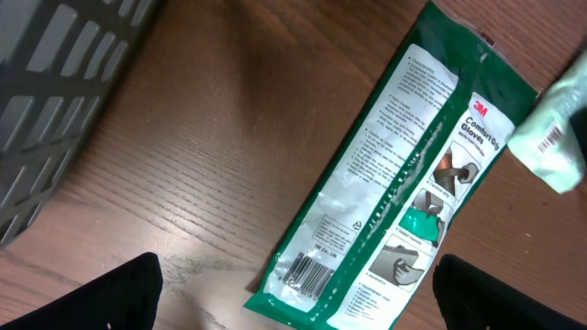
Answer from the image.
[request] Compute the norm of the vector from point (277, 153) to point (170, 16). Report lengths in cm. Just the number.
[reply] 13
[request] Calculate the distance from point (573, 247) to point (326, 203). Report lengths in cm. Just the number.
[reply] 28
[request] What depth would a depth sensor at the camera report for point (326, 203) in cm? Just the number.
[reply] 25
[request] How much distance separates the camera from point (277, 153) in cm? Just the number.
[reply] 25
